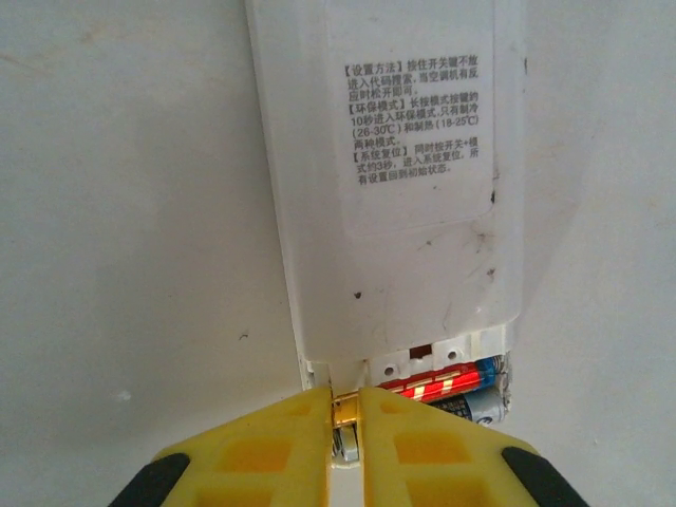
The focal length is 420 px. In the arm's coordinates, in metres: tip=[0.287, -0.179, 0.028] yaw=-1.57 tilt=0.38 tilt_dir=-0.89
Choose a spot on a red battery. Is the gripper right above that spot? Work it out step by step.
Red battery: pixel (438, 380)
Spot straight below the gripper: (345, 407)
Error right in the image ≈ 0.022 m
Error up in the image ≈ 0.004 m
Image right, in the arm's axes = (cos(yaw), sin(yaw)) = (cos(-1.57), sin(-1.57)) = (0.001, -1.000)
Image up, in the arm's axes = (-sin(yaw), cos(yaw)) = (1.000, 0.001)
Move = error right × image right + error up × image up = 0.022 × (0.001, -1.000) + 0.004 × (1.000, 0.001) = (0.004, -0.022) m
New position = tip + move = (0.287, -0.179) + (0.004, -0.022) = (0.291, -0.201) m
Distance to move = √(0.004² + (-0.022)²) = 0.022 m
Lined up (within 0.02 m)? 0.022 ≥ 0.02, so no
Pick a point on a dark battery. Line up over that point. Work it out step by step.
Dark battery: pixel (475, 404)
Spot straight below the gripper: (345, 407)
Error right in the image ≈ 0.033 m
Error up in the image ≈ -0.004 m
Image right, in the arm's axes = (cos(yaw), sin(yaw)) = (cos(-1.57), sin(-1.57)) = (0.001, -1.000)
Image up, in the arm's axes = (-sin(yaw), cos(yaw)) = (1.000, 0.001)
Move = error right × image right + error up × image up = 0.033 × (0.001, -1.000) + (-0.004) × (1.000, 0.001) = (-0.004, -0.033) m
New position = tip + move = (0.287, -0.179) + (-0.004, -0.033) = (0.283, -0.212) m
Distance to move = √((-0.004)² + (-0.033)²) = 0.033 m
Lined up already (within 0.02 m)? 0.033 ≥ 0.02, so no
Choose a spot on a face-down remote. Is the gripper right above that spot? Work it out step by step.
Face-down remote: pixel (401, 212)
Spot straight below the gripper: (345, 407)
Error right in the image ≈ 0.010 m
Error up in the image ≈ 0.045 m
Image right, in the arm's axes = (cos(yaw), sin(yaw)) = (cos(-1.57), sin(-1.57)) = (0.001, -1.000)
Image up, in the arm's axes = (-sin(yaw), cos(yaw)) = (1.000, 0.001)
Move = error right × image right + error up × image up = 0.010 × (0.001, -1.000) + 0.045 × (1.000, 0.001) = (0.045, -0.010) m
New position = tip + move = (0.287, -0.179) + (0.045, -0.010) = (0.332, -0.189) m
Distance to move = √(0.045² + (-0.010)²) = 0.046 m
Lined up (within 0.02 m)? 0.046 ≥ 0.02, so no
